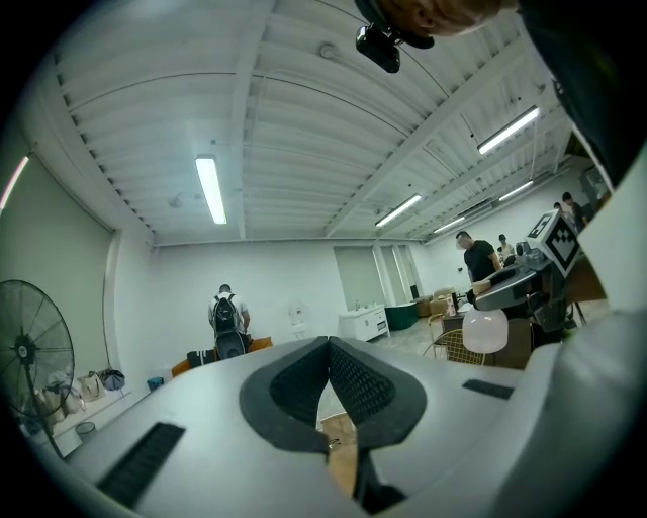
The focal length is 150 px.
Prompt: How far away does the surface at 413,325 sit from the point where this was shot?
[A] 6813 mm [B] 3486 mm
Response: B

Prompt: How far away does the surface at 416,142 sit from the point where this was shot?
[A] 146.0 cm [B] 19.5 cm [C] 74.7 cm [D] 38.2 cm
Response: A

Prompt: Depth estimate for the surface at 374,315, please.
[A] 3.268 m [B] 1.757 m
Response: A

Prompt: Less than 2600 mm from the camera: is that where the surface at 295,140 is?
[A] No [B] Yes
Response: B

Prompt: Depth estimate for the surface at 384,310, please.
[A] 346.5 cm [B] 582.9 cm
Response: A

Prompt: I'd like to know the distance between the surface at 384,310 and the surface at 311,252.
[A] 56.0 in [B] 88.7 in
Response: B

